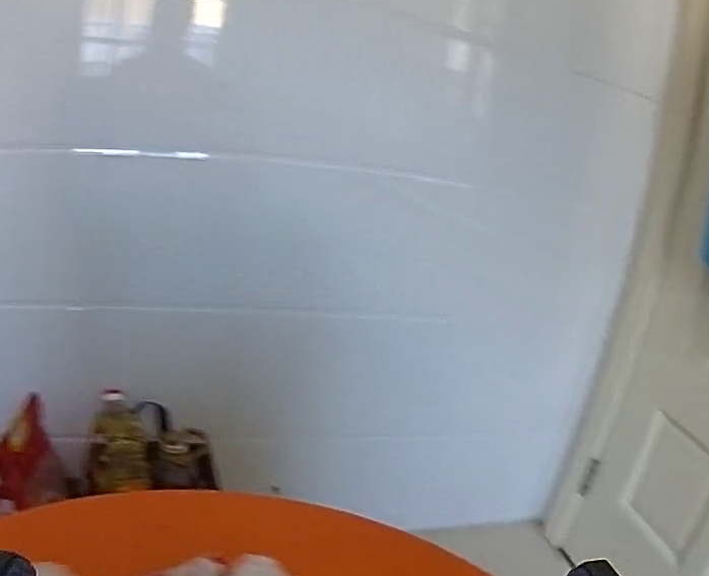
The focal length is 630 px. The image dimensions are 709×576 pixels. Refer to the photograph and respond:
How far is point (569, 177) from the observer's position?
146.2cm

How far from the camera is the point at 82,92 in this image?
43.71 inches

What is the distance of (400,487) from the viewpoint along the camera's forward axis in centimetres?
168.4

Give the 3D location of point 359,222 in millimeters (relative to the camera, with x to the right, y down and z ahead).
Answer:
(11, -141, 1367)

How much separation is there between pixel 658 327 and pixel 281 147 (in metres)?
1.00

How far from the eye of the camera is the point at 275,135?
4.103ft

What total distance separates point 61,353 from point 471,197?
98.5 centimetres

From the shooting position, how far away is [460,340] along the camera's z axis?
154.9 cm

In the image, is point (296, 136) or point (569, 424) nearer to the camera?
point (296, 136)

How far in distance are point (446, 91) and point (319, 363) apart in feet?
2.23

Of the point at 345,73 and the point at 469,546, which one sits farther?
the point at 469,546

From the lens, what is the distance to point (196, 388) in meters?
1.41

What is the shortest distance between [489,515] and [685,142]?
121.1cm

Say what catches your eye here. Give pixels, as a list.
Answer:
- oil bottle [121, 454]

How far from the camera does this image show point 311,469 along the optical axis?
1.58m

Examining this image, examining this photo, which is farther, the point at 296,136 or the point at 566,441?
the point at 566,441

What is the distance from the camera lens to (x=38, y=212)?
1.16 metres

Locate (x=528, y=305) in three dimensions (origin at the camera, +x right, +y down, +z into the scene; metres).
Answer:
(0.444, 0.038, 1.566)
